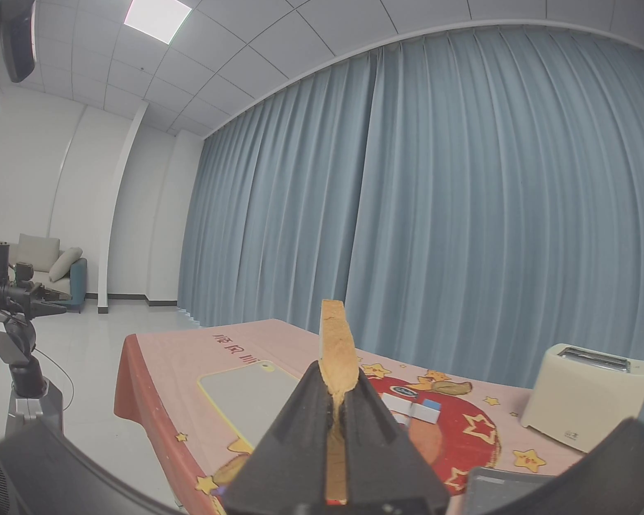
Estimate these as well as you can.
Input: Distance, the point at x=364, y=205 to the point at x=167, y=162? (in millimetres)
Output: 3698 millimetres
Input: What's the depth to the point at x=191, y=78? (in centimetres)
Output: 181.3 centimetres
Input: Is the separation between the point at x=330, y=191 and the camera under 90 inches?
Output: Yes
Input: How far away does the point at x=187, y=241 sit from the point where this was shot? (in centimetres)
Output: 305.4 centimetres
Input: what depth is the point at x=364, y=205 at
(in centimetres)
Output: 124.0 centimetres
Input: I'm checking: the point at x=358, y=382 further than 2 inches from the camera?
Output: Yes
